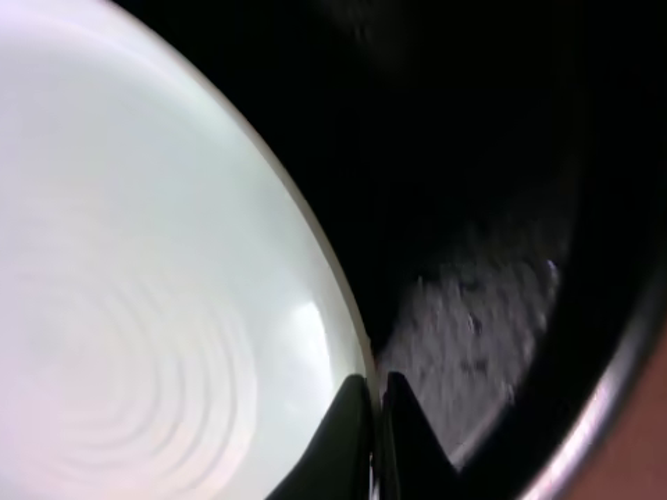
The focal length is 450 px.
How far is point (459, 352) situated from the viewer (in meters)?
0.12

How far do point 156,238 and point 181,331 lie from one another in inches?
0.87

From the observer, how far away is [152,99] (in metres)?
0.09

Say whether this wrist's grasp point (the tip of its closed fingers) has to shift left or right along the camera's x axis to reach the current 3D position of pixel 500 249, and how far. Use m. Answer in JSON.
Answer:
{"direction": "right", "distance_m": 0.032}

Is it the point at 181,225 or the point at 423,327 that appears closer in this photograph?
the point at 181,225

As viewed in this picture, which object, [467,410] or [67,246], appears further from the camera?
[467,410]

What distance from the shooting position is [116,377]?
0.370 feet

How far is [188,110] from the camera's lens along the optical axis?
0.09 metres

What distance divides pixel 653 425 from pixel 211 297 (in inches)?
4.92

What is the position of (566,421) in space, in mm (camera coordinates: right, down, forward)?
(62, 45, 114)

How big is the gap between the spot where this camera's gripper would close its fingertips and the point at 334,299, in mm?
25

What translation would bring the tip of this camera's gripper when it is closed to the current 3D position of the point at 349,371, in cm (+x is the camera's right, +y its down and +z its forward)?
(-0.4, -0.8, 0.5)

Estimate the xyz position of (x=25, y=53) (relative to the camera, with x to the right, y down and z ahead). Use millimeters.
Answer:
(-60, -39, 93)

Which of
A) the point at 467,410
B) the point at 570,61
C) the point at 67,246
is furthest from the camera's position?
the point at 467,410

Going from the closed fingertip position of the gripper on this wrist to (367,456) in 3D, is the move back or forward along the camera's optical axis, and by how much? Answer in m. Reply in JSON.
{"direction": "back", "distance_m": 0.027}

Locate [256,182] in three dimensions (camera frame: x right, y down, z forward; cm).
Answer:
(-1.5, -1.3, 9.1)

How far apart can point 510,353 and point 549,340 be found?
0.034ft

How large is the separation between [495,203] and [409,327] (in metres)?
0.04

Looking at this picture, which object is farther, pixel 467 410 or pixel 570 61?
pixel 467 410

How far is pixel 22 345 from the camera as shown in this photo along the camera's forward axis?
11.4cm

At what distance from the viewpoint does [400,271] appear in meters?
0.11

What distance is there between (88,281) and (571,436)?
0.413 ft

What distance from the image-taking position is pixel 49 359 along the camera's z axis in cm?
11.4

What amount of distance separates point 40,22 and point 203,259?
0.06 metres

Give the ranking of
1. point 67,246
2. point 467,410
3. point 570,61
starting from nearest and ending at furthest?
point 570,61 → point 67,246 → point 467,410

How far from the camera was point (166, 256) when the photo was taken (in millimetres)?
100

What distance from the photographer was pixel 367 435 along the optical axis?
0.07 meters
